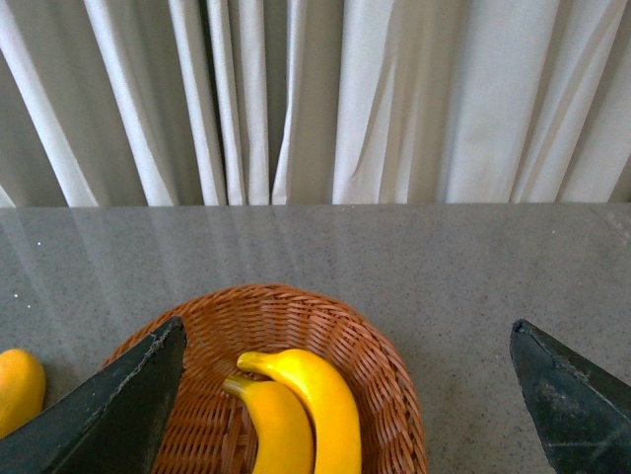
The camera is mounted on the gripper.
[request] how much do we translate the arm in the plane at right angles to the fingers to target the wicker basket seen at (380, 379)
[reply] 4 centimeters right, then 17 centimeters down.
